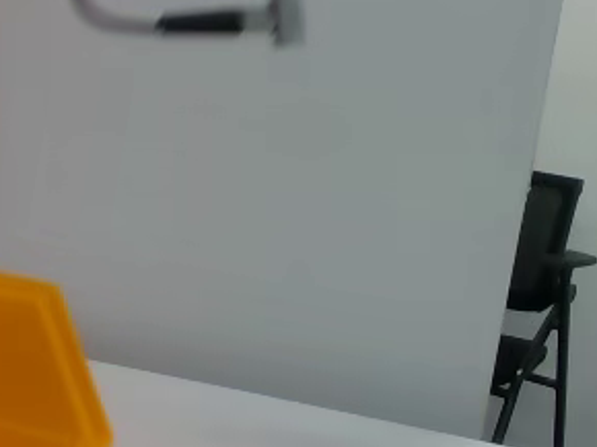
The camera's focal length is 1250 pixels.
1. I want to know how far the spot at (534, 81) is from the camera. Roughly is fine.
The distance from the camera to the spot at (534, 81) is 82 cm.
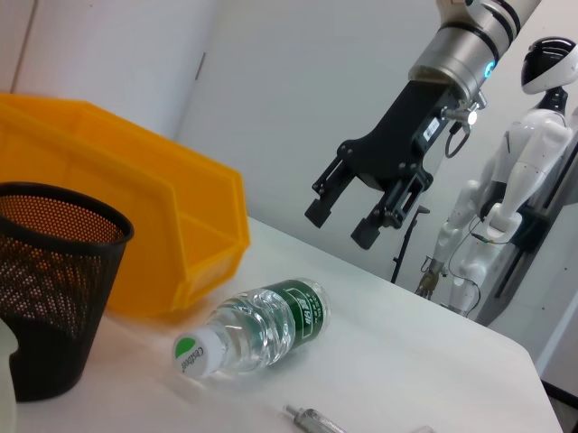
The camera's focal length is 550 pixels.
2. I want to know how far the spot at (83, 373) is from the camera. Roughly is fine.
The distance from the camera to the spot at (83, 373) is 36 cm.
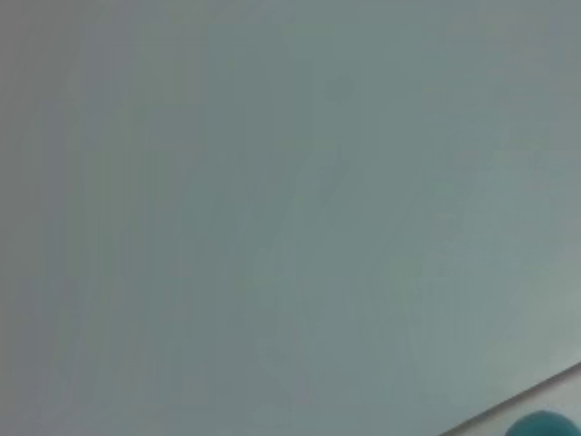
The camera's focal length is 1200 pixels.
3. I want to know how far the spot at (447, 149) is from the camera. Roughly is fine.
The distance from the camera to the spot at (447, 149) is 51 cm.
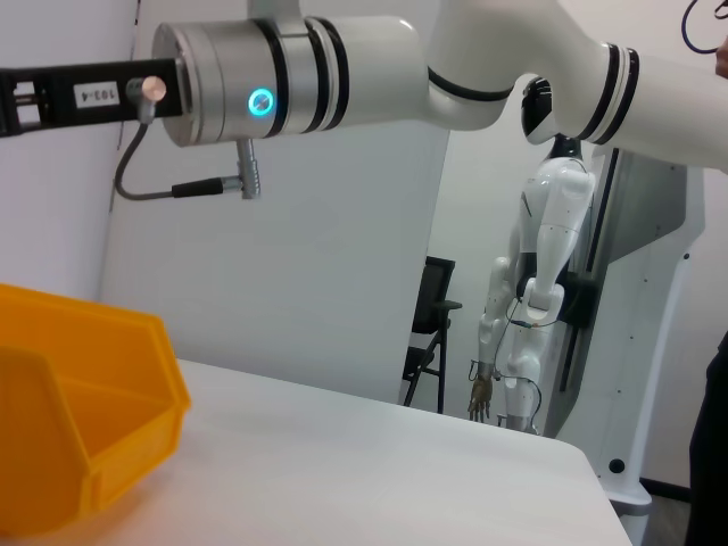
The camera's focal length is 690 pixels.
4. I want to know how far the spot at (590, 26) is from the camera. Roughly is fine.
The distance from the camera to the spot at (590, 26) is 266 cm.
